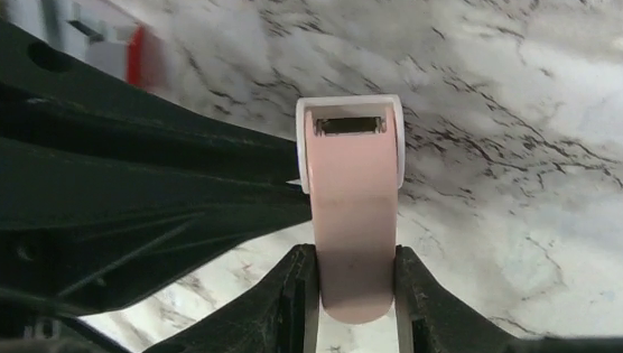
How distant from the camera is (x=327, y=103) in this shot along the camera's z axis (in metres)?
0.126

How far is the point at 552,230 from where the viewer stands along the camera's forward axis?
0.153 meters

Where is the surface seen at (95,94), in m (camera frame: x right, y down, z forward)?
(-0.053, -0.020, 0.129)

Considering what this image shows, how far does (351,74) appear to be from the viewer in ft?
0.543

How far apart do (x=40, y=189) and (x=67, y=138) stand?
0.024 meters

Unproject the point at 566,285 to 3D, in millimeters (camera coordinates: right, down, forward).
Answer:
(90, 38, 160)

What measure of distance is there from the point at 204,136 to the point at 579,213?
11.8 cm

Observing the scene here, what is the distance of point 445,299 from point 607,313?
0.102 m

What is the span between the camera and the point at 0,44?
0.393 ft

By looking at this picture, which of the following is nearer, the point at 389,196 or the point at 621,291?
the point at 389,196

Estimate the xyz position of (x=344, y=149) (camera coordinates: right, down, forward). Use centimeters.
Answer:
(0.8, -0.7, 12.1)

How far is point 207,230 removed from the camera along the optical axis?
152 mm

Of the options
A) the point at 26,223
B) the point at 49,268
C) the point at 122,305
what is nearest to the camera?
the point at 26,223

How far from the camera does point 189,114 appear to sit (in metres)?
0.141

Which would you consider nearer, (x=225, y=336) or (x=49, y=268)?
(x=225, y=336)

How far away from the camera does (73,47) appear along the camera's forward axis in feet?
0.697

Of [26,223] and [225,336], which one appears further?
[26,223]

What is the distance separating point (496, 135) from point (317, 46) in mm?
67

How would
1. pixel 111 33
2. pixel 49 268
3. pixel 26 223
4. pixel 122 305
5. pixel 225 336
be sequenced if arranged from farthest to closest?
pixel 111 33
pixel 122 305
pixel 49 268
pixel 26 223
pixel 225 336

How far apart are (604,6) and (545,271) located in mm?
90

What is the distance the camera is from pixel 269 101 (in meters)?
0.189

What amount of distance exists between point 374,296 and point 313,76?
8.0 cm

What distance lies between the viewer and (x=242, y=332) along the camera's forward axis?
0.271ft
